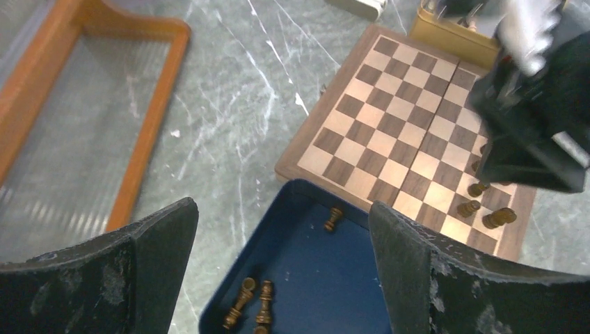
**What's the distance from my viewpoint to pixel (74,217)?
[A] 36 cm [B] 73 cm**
A

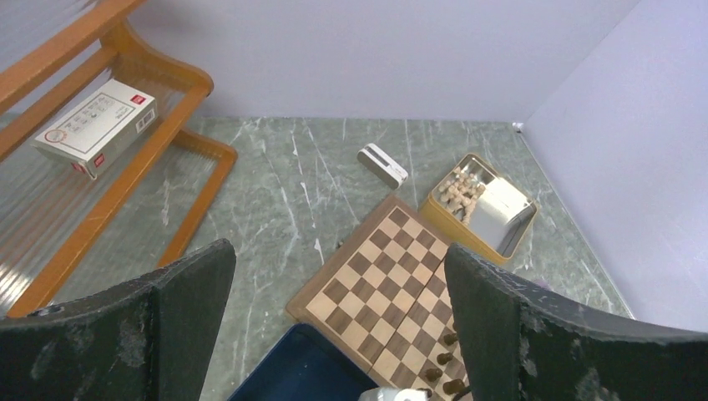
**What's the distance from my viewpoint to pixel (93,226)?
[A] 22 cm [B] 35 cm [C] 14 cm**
B

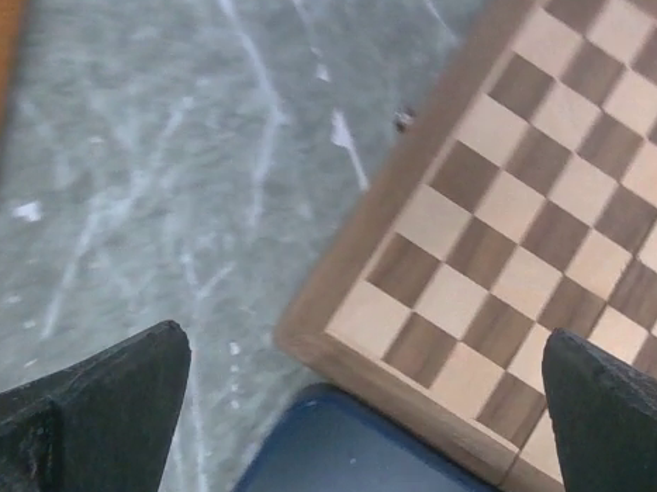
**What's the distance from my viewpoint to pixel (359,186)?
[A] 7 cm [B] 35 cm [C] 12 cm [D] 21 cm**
B

